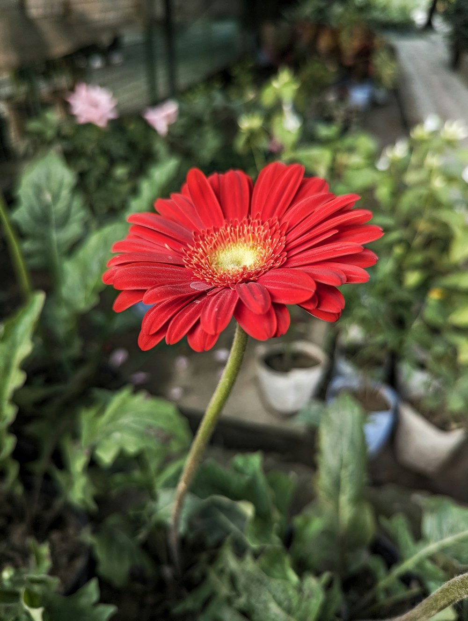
Prompt: what depth is point column 154, row 407 at
Tell me briefly.
Response: Roughly 0.332 meters from the viewpoint.

Prompt: Depth of the flower disc florets from the viewer? Answer in a sentence.
Response: The depth is 0.233 meters.

Prompt: the depth at the green flower stem at pixel column 208, row 428? Tell me briefly.
Response: Around 0.235 meters.

Prompt: point column 267, row 182 further than 0.2 meters from cam
Answer yes or no.
Response: yes

Prompt: I want to know how far point column 156, row 243 is from the camera. Tell me briefly.
Response: Estimated at 0.225 meters.

